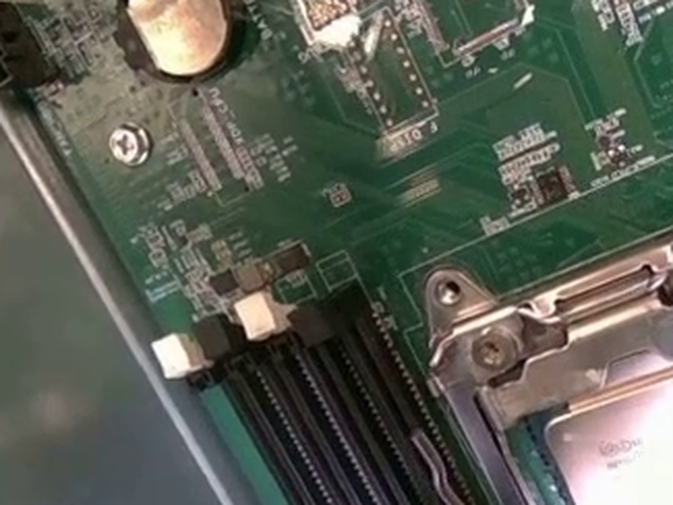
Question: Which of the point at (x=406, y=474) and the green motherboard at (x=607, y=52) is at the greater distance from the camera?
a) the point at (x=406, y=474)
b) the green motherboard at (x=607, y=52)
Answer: a

